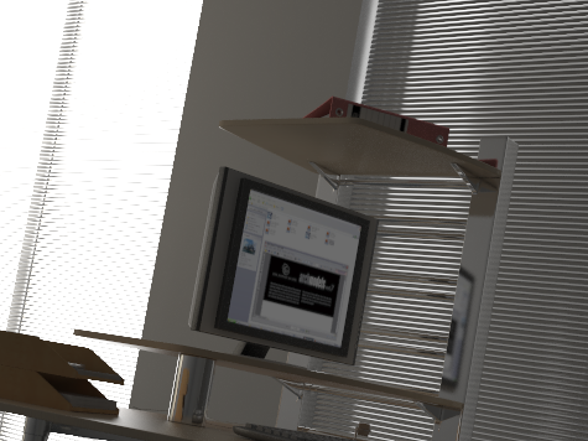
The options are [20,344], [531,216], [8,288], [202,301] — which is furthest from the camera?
[8,288]

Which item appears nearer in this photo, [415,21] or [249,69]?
[415,21]

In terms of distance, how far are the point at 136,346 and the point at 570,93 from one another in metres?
2.06

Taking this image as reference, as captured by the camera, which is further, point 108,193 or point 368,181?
point 108,193

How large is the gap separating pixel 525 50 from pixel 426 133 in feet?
4.35

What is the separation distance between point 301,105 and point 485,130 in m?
0.75

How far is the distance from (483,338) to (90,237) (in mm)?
2522

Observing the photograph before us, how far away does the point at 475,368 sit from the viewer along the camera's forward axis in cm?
279

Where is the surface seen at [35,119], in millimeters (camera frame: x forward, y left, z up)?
(5291, 1257, 494)

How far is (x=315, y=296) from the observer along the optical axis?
2655 mm

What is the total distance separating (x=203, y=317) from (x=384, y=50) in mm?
2085

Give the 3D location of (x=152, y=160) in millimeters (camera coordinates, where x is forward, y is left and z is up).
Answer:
(4789, 616, 263)

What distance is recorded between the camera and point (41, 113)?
5318mm

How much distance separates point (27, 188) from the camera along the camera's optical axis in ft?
17.2

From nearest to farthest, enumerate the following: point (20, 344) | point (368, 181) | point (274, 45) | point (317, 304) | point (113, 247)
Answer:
1. point (20, 344)
2. point (317, 304)
3. point (368, 181)
4. point (274, 45)
5. point (113, 247)

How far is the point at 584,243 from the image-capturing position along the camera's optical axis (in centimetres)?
366

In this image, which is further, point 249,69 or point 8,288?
point 8,288

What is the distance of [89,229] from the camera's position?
4956 mm

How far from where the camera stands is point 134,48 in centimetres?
501

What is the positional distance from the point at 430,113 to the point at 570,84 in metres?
0.51

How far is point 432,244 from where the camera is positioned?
13.0 ft

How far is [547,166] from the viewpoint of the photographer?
3786 mm

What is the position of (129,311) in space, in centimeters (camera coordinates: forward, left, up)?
(483, 73, -40)
